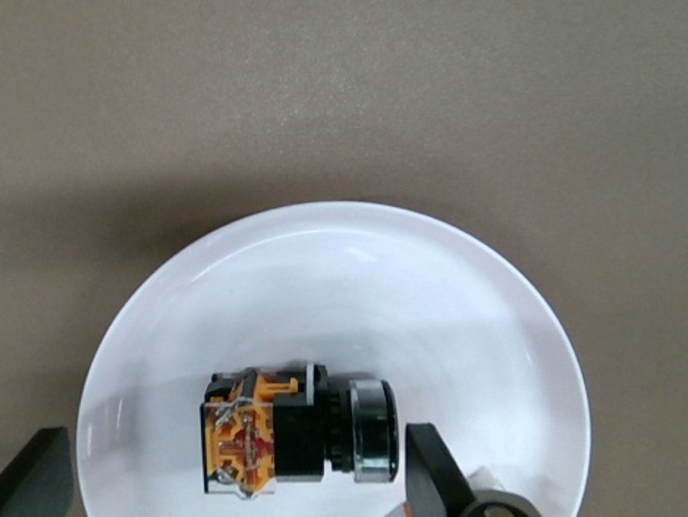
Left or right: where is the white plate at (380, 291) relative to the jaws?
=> In this image, the white plate at (380, 291) sits on the gripper's right.
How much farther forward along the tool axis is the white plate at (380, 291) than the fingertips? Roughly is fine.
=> Along the tool axis, the white plate at (380, 291) sits beyond the tool tip by 2in.
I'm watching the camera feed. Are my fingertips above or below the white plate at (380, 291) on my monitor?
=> In the camera image, the fingertips are below the white plate at (380, 291).
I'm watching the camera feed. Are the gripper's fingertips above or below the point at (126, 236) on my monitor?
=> The gripper's fingertips appear below the point at (126, 236) in the picture.
